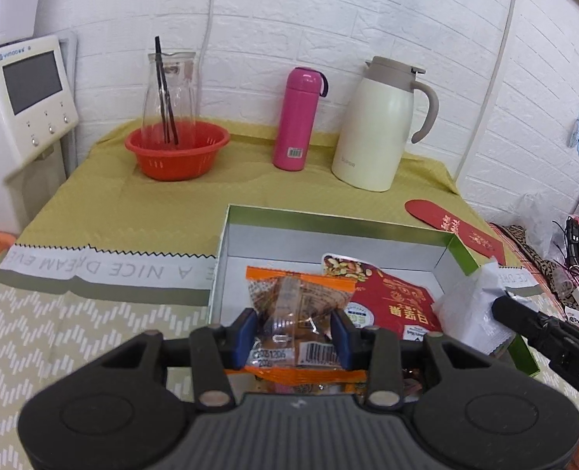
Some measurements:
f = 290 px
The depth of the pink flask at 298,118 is 49.8cm.
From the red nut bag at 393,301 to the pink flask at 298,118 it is 38.4cm.
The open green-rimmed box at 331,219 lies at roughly 30.2cm from the camera.
